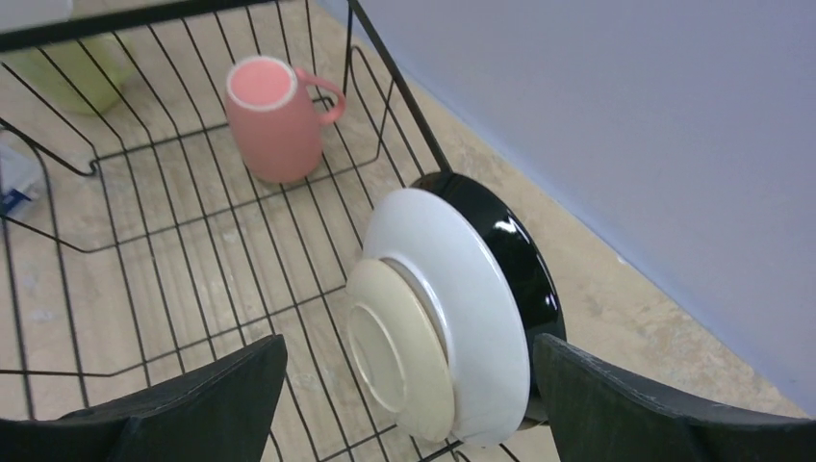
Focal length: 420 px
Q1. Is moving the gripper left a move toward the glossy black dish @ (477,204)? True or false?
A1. False

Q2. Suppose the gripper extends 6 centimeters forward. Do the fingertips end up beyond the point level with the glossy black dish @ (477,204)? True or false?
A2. False

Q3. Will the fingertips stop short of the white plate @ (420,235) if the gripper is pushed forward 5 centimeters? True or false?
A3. True

